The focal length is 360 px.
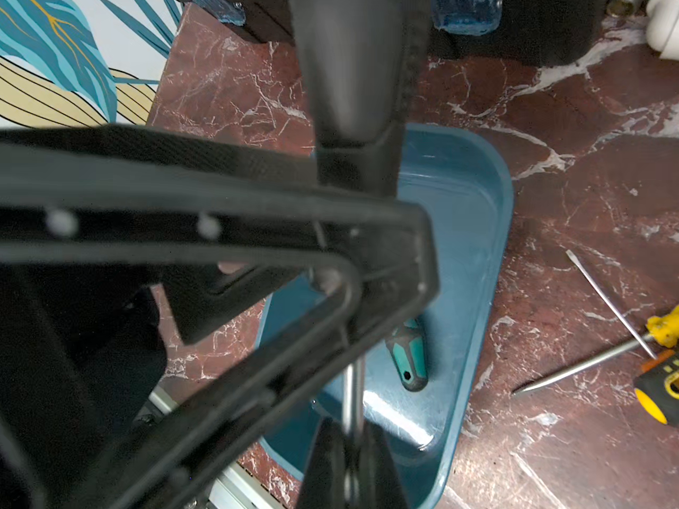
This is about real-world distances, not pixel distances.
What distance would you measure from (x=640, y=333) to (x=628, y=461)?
0.238 ft

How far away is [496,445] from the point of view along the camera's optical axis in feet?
0.827

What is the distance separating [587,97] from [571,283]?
0.420 ft

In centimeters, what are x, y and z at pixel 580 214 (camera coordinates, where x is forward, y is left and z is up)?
(24.1, -17.0, 2.7)

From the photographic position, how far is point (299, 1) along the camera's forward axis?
0.061 m

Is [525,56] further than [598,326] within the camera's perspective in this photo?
Yes

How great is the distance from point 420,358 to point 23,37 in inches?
24.06

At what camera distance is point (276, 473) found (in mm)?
345

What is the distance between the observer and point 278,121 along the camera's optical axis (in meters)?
0.409

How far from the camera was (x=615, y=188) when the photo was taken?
232 mm

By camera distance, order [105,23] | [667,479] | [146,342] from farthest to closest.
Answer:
[105,23]
[667,479]
[146,342]

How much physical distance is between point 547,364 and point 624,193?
0.394ft

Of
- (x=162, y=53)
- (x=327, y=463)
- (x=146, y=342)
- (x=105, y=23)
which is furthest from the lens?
(x=162, y=53)

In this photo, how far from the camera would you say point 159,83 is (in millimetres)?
554

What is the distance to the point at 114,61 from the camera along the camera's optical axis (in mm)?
557

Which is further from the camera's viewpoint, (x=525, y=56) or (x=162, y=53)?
(x=162, y=53)

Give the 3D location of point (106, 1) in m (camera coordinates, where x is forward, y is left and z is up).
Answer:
(0.527, 0.339, 0.346)

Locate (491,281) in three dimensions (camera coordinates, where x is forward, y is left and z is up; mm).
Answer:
(206, -90, -14)

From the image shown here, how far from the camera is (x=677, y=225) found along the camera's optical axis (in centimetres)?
21.3

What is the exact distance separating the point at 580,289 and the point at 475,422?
0.115 meters

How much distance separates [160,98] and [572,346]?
59.4cm

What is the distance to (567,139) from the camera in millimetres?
251
